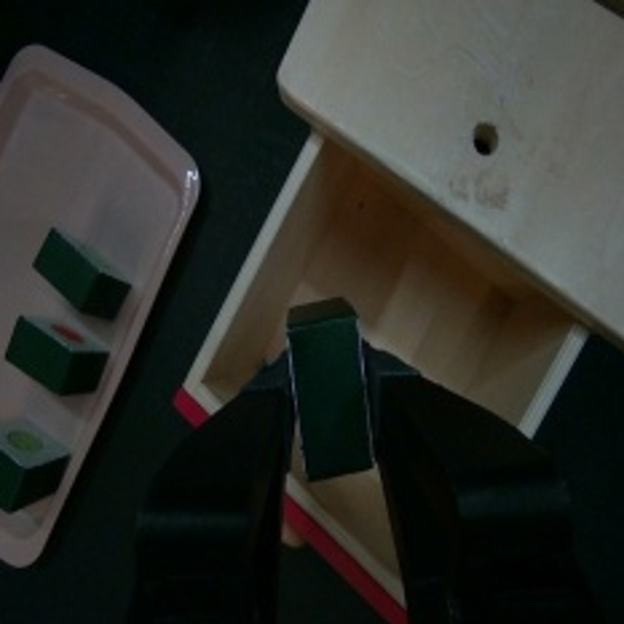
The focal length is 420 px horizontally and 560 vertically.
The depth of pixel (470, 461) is 7.7 centimetres.
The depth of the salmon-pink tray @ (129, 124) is 26.6 centimetres.
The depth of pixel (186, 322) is 25.6 centimetres.
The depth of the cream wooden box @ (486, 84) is 14.6 centimetres.
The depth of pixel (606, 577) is 21.8 centimetres.
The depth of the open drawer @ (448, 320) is 23.5 centimetres.
